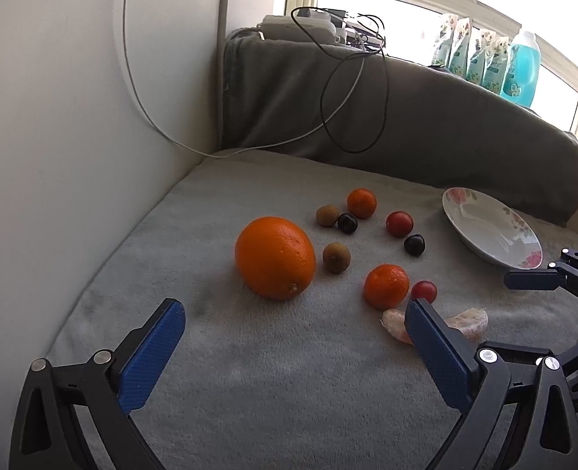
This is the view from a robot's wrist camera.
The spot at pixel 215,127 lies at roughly 0.43 metres from the camera.
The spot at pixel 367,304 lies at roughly 0.22 metres from the camera.
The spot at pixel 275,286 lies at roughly 0.19 metres from the camera.
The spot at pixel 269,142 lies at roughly 0.44 metres from the camera.
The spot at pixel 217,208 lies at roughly 0.31 metres from the camera.
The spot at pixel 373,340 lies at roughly 0.19 metres from the camera.
